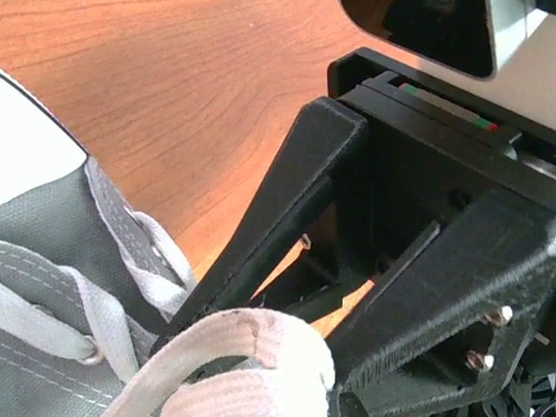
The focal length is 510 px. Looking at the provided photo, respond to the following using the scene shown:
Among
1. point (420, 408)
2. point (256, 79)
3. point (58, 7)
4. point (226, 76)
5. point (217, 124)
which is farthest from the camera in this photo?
point (256, 79)

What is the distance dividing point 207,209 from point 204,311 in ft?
0.47

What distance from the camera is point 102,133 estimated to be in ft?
0.76

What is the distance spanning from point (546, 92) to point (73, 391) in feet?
0.47

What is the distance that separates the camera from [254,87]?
0.33 m

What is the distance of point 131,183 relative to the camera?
23.0 cm

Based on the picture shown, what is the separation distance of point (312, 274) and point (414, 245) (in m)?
0.06

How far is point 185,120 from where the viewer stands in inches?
10.67

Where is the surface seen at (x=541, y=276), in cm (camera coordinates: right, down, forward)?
(5.3, 1.4, 9.7)

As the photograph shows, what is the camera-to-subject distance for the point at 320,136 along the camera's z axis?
0.13m

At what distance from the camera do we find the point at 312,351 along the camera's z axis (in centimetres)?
9.2

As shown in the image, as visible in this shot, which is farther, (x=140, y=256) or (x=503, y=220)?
(x=140, y=256)

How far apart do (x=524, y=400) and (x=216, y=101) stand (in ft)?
1.07

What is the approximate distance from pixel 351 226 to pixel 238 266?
1.56 inches

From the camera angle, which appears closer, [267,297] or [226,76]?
[267,297]

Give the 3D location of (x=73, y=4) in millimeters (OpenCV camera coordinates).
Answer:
(-96, -96, 251)

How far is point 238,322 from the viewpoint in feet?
0.33

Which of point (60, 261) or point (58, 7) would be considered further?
point (58, 7)

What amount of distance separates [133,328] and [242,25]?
0.841 ft

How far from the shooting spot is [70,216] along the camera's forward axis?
0.484ft

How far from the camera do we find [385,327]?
0.10 m

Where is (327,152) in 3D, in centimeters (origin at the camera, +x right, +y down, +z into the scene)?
(1.2, -1.3, 12.4)

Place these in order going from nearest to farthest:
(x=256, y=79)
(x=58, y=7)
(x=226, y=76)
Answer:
(x=58, y=7)
(x=226, y=76)
(x=256, y=79)
